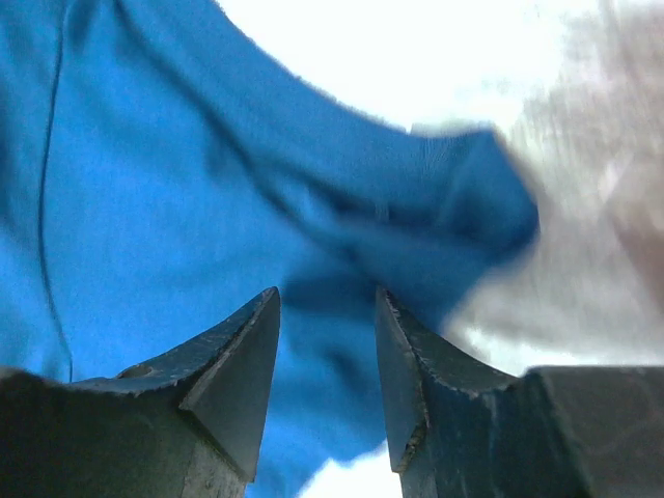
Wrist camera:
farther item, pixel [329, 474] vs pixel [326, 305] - pixel [329, 474]
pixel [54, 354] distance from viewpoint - 9 inches
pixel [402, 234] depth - 6 inches
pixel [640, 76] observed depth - 4 inches
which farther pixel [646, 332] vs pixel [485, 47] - pixel [646, 332]
